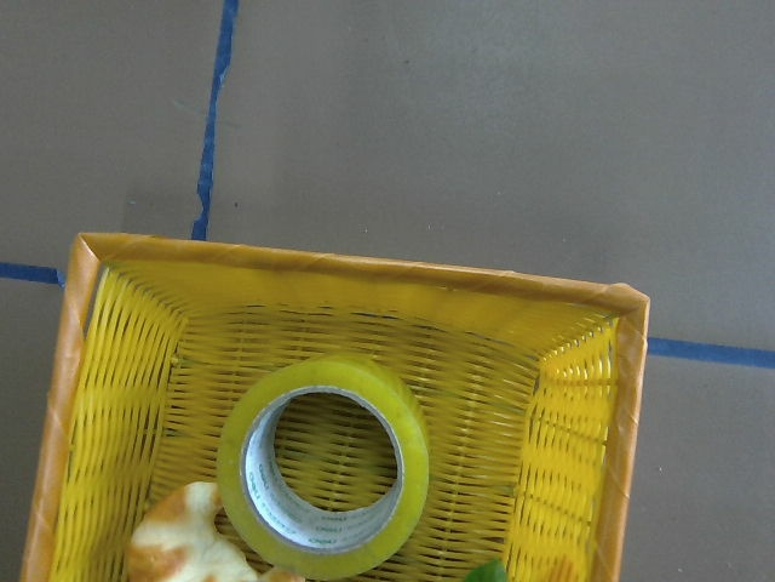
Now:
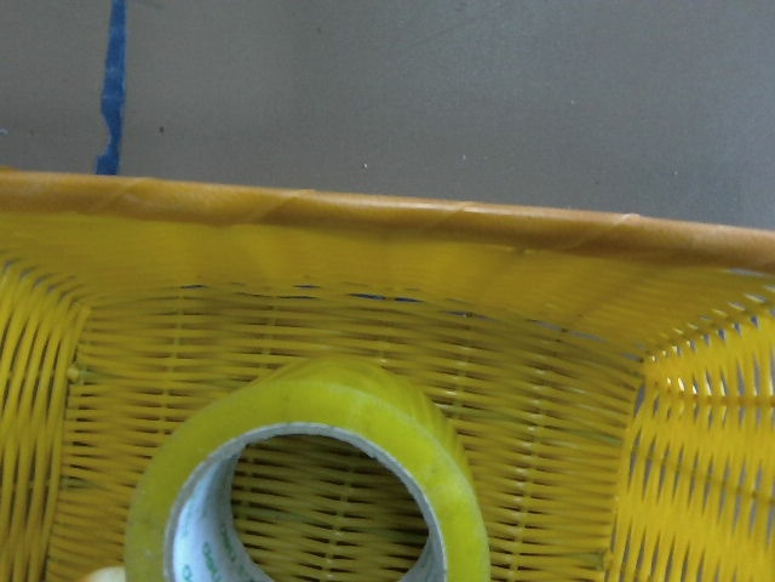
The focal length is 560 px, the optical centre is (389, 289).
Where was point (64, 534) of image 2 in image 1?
[163, 466]
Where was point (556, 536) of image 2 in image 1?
[483, 473]
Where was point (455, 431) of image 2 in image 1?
[419, 402]
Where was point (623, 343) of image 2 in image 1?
[526, 348]
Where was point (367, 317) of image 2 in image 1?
[364, 328]
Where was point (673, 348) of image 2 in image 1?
[554, 352]
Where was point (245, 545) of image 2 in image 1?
[282, 474]
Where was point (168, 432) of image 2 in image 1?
[235, 398]
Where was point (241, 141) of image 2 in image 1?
[286, 213]
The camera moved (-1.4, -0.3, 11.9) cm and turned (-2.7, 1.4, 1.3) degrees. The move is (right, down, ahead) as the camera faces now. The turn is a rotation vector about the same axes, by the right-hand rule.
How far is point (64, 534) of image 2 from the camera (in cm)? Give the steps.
Same point in image 1: (163, 466)
Lens distortion: small
Corrected for the turn = (163, 466) rotated by (2.7, -1.4, -1.3) degrees = (154, 444)
Disparity in x = 154 - 64 = 90 px
Pixels from centre = 154 - 389 = -235 px
Depth = (focal length × move right - pixels from centre × move ahead) / disparity = (560 × (-1.4) - (-235) × 11.9) / 90 = (-784 - (-2796.5)) / 90 = 2012.5 / 90 = 22.4 cm
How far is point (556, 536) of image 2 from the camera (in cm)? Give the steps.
Same point in image 1: (483, 473)
Lens distortion: small
Corrected for the turn = (483, 473) rotated by (2.7, -1.4, -1.3) degrees = (472, 442)
Disparity in y = 442 - 536 = -94 px
Pixels from centre = 442 - 289 = 153 px
Depth = (focal length × move down - pixels from centre × move ahead) / disparity = (560 × (-0.3) - 153 × 11.9) / (-94) = (-168 - 1820.7) / (-94) = -1988.7 / (-94) = 21.2 cm
